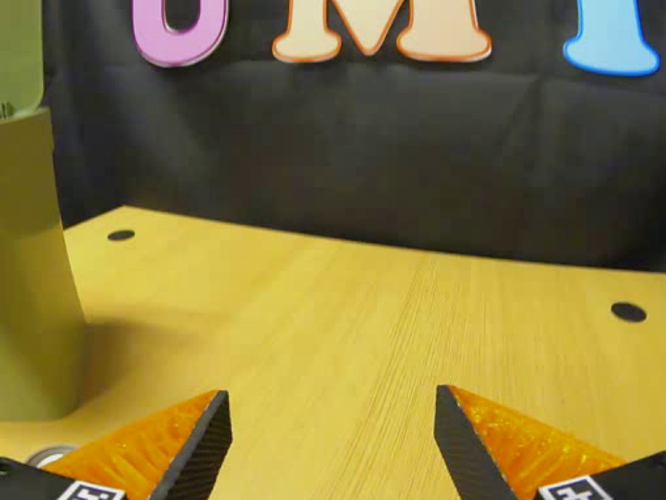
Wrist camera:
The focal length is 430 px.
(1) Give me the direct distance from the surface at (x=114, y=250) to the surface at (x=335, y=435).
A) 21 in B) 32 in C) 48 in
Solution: A
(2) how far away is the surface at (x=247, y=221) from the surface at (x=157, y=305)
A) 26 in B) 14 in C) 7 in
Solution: B
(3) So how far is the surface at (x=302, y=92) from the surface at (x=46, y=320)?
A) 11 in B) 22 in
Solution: B
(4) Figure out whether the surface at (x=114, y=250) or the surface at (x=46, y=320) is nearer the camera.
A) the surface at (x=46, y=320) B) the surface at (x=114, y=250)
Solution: A
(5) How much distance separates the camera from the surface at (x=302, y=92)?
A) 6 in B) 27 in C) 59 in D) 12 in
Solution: B
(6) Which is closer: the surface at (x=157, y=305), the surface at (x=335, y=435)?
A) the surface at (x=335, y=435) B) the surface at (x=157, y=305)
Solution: A
